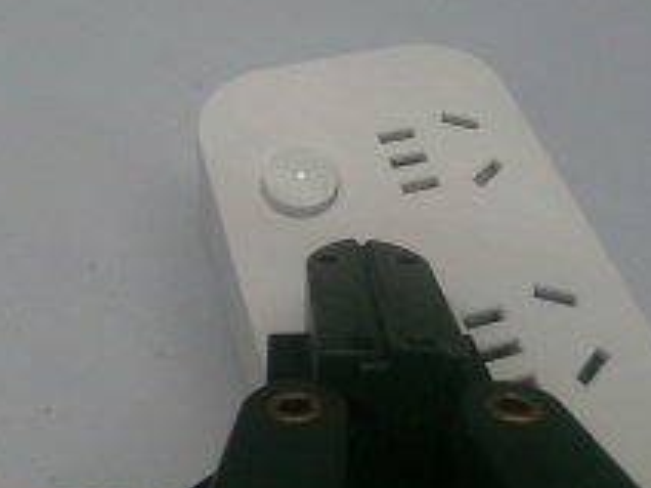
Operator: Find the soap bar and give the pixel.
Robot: I'd need a view that shows the soap bar, and this one doesn't.
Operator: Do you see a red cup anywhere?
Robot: No
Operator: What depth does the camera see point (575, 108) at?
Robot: 190mm
